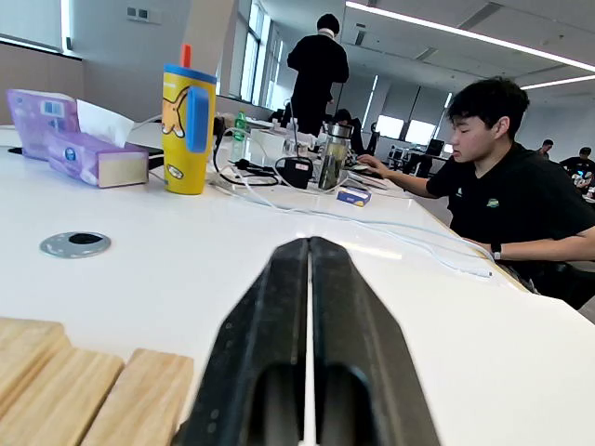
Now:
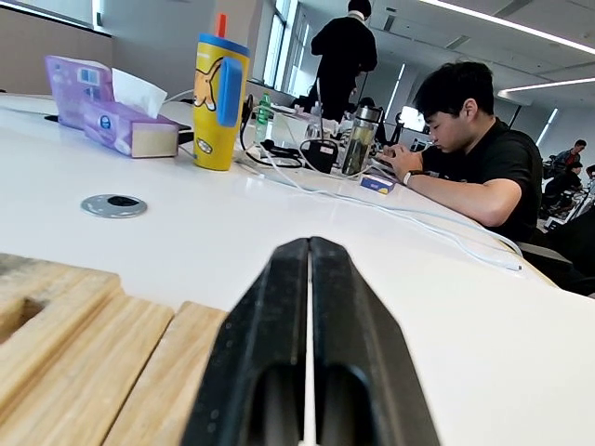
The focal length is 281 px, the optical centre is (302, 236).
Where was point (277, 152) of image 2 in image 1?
[254, 170]
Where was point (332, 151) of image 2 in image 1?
[307, 168]
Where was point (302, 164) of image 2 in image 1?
[278, 182]
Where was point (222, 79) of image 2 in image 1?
[189, 107]
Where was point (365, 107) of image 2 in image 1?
[337, 124]
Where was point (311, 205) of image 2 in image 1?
[285, 225]
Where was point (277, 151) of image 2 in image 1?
[254, 169]
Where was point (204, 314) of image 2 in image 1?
[157, 362]
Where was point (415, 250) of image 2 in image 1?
[387, 265]
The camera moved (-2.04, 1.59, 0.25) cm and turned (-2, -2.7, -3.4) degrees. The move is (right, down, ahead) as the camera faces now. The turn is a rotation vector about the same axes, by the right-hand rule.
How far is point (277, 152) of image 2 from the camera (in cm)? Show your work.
In image 1: (254, 170)
Lens distortion: small
With the camera's turn undone = (254, 170) rotated by (2, 2.7, 3.4) degrees = (271, 158)
Parallax in x = 271 - 277 = -6 px, too small to triangulate
Depth ~ 78.0 cm
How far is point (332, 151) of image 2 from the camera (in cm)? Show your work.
In image 1: (307, 168)
Lens distortion: small
With the camera's turn undone = (307, 168) rotated by (2, 2.7, 3.4) degrees = (325, 158)
Parallax in x = 325 - 332 = -7 px, too small to triangulate
Depth ~ 74.5 cm
